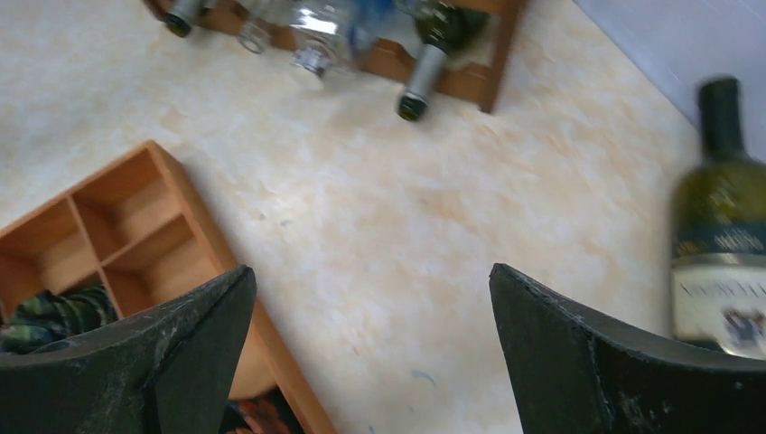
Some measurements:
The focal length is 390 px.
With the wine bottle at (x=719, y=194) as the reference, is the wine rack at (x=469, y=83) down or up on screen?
Up
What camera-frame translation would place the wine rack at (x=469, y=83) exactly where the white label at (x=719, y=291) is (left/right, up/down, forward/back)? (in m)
0.147 m right, 0.180 m down, 0.113 m back
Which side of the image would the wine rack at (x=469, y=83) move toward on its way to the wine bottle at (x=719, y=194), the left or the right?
Right
